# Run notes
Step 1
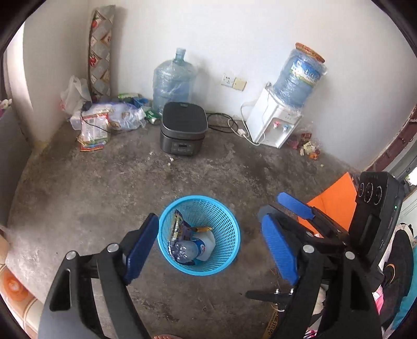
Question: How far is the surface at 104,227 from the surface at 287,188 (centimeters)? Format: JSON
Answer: {"value_cm": 108.4}

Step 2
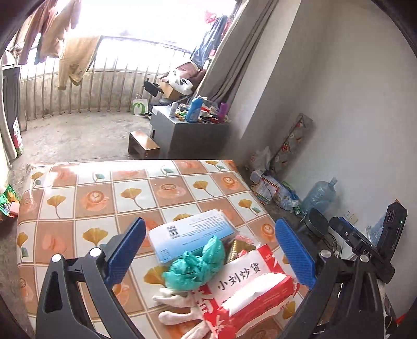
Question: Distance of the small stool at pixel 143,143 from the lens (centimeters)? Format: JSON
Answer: {"value_cm": 108.6}

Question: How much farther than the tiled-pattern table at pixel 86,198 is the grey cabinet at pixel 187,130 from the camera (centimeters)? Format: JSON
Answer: {"value_cm": 79.8}

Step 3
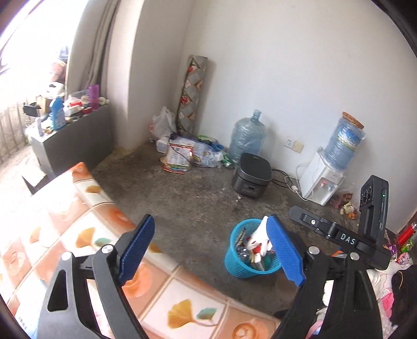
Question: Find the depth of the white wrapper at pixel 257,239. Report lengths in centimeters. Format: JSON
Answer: {"value_cm": 61.2}

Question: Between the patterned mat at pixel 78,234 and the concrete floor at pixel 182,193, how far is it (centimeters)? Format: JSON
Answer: {"value_cm": 80.5}

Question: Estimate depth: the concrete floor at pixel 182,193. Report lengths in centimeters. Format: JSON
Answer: {"value_cm": 100.5}

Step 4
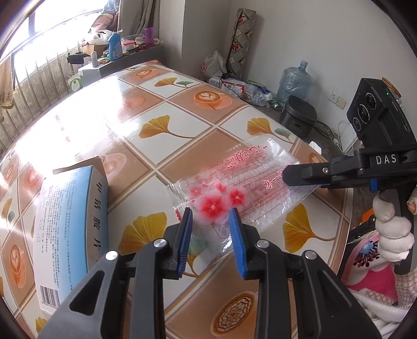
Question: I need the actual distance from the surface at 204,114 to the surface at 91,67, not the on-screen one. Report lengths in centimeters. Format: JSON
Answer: {"value_cm": 101.6}

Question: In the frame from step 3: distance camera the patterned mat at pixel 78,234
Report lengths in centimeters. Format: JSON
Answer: {"value_cm": 20.3}

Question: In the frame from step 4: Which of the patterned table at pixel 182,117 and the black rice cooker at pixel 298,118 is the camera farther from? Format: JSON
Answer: {"value": "black rice cooker"}

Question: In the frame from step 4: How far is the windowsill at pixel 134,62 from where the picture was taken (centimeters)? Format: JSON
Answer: {"value_cm": 78.0}

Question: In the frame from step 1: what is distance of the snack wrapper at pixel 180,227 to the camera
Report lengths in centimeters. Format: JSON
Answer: {"value_cm": 50.3}

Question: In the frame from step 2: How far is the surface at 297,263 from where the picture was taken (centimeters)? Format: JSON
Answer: {"value_cm": 7.4}

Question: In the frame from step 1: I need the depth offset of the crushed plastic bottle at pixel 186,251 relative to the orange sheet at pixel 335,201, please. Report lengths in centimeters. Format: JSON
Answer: {"value_cm": -16.6}

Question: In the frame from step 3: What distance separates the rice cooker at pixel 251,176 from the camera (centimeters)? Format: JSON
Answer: {"value_cm": 95.7}

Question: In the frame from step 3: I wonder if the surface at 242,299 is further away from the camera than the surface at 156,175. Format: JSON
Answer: {"value": false}

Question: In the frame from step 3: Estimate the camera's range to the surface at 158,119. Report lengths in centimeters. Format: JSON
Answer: {"value_cm": 123.6}

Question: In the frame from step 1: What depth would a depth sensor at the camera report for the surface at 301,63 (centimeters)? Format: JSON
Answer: {"value_cm": 65.8}

